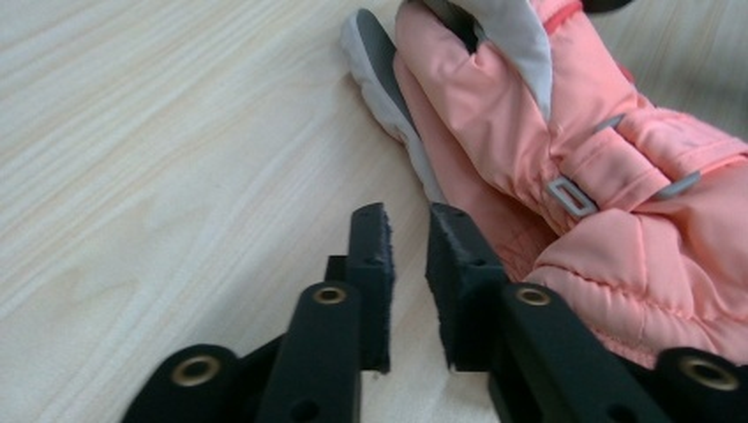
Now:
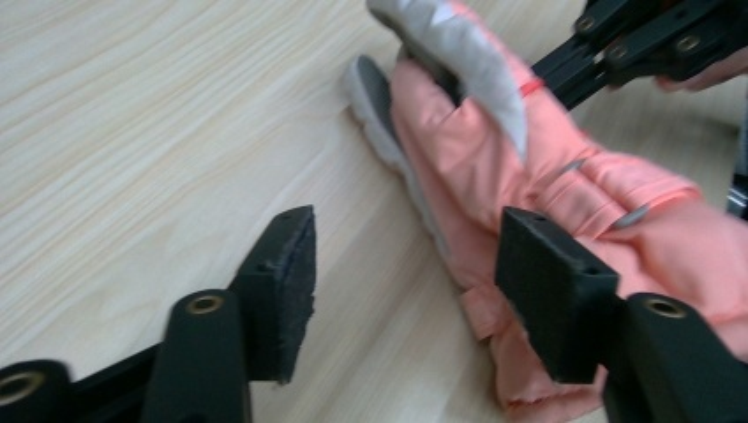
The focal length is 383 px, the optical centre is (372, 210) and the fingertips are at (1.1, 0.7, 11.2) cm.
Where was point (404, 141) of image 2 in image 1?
[408, 98]
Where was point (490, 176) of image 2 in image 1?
[509, 135]
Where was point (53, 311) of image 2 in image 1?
[22, 290]
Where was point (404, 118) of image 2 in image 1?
[409, 68]
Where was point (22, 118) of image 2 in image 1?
out of view
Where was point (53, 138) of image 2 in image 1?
[21, 105]
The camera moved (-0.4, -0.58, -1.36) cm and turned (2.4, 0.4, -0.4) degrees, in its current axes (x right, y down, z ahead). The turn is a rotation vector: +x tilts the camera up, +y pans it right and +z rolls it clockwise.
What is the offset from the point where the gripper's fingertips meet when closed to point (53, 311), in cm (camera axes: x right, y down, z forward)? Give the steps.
In image 1: (22, 290)
Lens distortion: small
Corrected for the turn = (22, 290) rotated by (-2.4, -0.4, 0.4) degrees = (13, 305)
Shift in x = 13 − 53 = -40 px
Pixels from centre = 13 − 372 = -359 px
Depth = (focal length × move right − pixels from centre × move ahead) ÷ shift = (383 × (-0.4) − (-359) × (-1.36)) ÷ (-40) = (-153.2 − 488.24) ÷ (-40) = -641.44 ÷ (-40) = 16.0 cm
Right of the camera ≈ -13.5 cm
Down from the camera ≈ 4.2 cm
From the fingertips = (right, down, depth) − fingertips = (-13.5, 4.2, 16.0) − (1.1, 0.7, 11.2) = (-14.6, 3.5, 4.8) cm
Between the fingers? no
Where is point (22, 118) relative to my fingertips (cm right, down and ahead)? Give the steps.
In image 1: out of view, so can't triangulate
Estimated depth ≈ 19.5 cm
Right of the camera ≈ -18.0 cm
Down from the camera ≈ -4.7 cm
From the fingertips = (right, down, depth) − fingertips = (-18.0, -4.7, 19.5) − (1.1, 0.7, 11.2) = (-19.1, -5.4, 8.3) cm
Between the fingers? no
